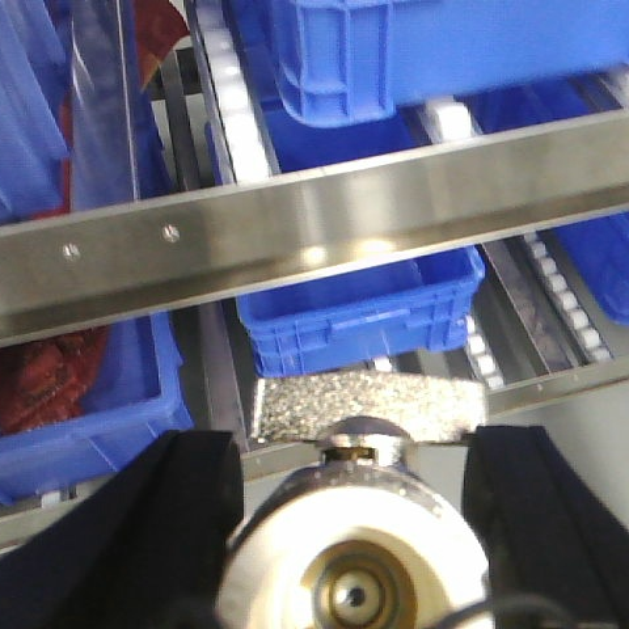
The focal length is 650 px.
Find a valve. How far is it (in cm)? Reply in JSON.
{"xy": [354, 556], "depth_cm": 10.3}
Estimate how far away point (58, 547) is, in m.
0.078
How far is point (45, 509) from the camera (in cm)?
92.3
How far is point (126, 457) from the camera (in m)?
0.833
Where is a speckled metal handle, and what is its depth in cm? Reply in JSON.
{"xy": [366, 405], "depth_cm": 13.1}
